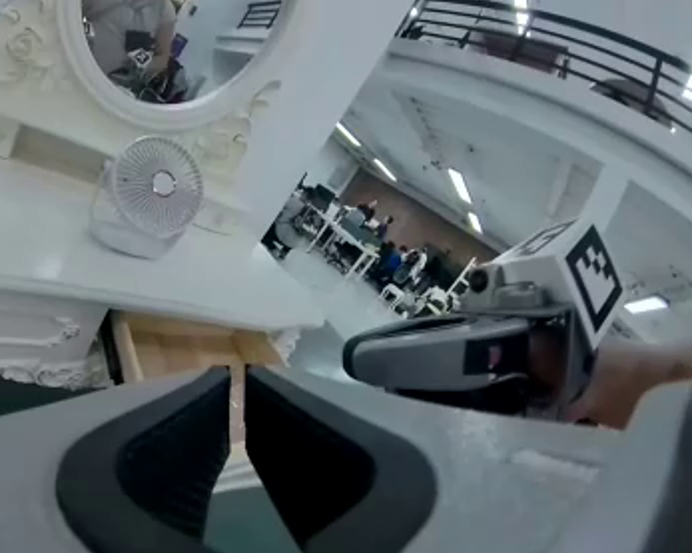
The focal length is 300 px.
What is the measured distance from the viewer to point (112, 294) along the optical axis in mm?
300

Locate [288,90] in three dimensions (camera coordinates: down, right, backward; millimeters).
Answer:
(-496, -130, -704)

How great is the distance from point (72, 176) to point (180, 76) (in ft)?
1.091

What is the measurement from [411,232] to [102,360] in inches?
218.61

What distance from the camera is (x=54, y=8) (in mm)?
219

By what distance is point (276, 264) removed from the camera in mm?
804

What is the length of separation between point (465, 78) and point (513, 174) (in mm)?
1299

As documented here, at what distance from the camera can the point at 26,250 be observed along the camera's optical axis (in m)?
0.220

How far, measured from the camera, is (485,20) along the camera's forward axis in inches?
108.58

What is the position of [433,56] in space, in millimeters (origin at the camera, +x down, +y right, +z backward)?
(-2074, 1009, -2600)

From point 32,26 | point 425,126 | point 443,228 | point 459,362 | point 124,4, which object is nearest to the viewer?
point 459,362

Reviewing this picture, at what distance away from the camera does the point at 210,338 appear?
58.1 cm

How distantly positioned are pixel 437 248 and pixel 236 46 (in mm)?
5312

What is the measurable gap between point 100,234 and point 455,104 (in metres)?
3.204

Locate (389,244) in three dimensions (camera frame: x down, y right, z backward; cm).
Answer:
(-56.3, 80.0, -563.8)

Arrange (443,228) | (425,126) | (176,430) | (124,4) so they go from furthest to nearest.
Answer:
(443,228) → (425,126) → (124,4) → (176,430)

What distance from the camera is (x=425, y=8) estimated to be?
9.736ft

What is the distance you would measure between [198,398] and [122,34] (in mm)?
690

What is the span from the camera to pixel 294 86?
711mm

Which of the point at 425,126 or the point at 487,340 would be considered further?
the point at 425,126

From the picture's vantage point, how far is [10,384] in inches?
10.31

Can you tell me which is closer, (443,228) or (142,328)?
(142,328)

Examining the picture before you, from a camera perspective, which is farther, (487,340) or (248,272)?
(248,272)
